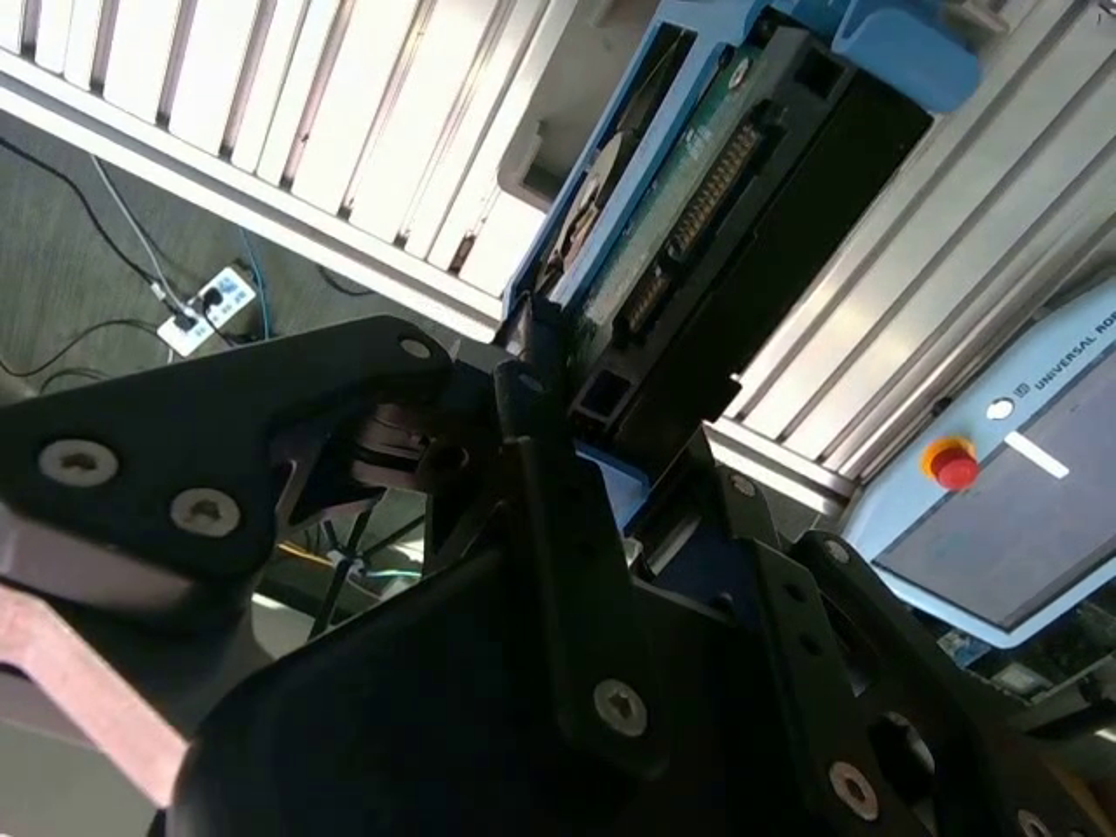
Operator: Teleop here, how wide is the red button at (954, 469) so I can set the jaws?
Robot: approx. 1.2 inches
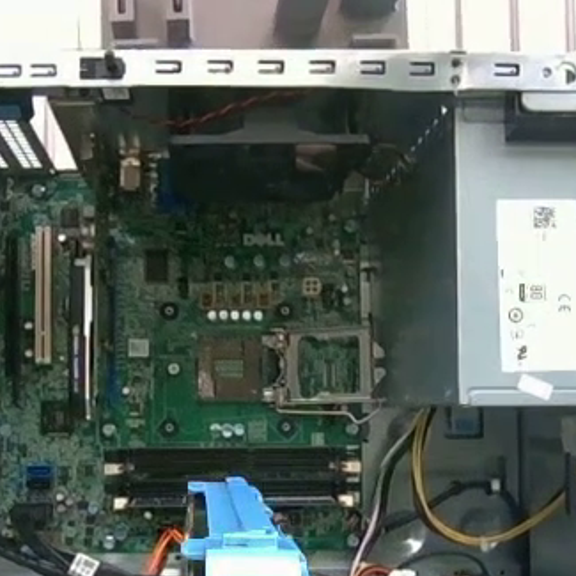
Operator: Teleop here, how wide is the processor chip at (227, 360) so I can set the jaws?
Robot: approx. 1.6 inches
